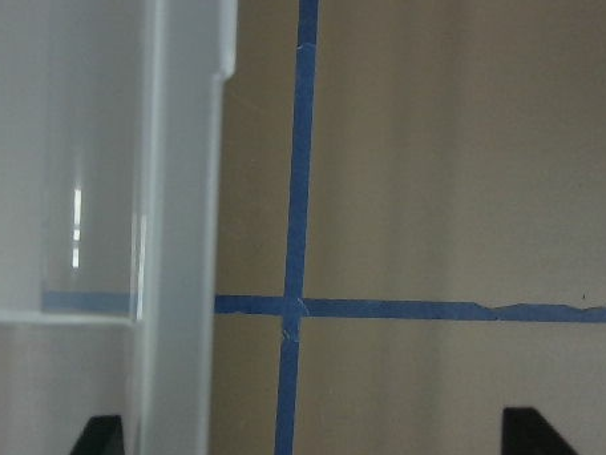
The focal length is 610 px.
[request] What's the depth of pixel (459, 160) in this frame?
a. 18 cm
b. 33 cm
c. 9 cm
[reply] b
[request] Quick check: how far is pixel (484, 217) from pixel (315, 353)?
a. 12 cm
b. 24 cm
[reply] a
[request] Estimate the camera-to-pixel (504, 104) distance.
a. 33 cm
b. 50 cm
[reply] a
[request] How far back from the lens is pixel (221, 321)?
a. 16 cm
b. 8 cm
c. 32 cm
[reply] c
